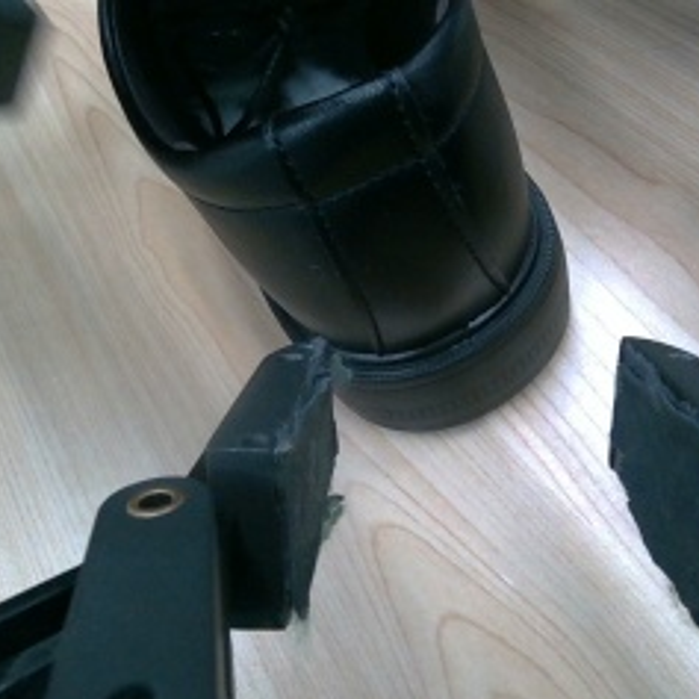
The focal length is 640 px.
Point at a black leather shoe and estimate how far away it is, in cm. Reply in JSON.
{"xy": [317, 116], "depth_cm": 10.3}
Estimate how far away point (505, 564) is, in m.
0.164
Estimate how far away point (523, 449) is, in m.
0.175
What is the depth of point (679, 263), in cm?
18.5
